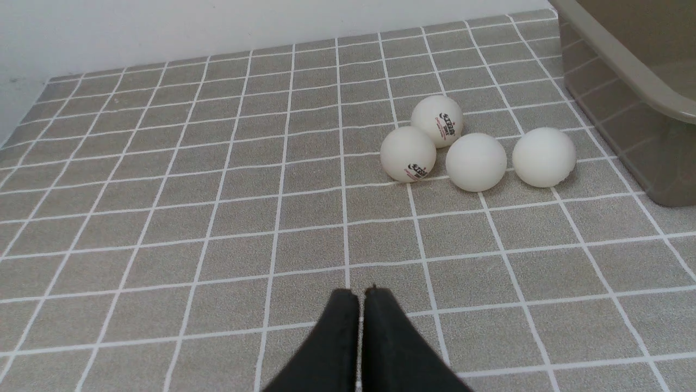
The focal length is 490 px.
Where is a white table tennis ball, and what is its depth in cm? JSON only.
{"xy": [477, 157], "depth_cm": 31.8}
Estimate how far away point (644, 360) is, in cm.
23.7
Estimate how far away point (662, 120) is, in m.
0.255
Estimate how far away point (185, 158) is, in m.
0.407
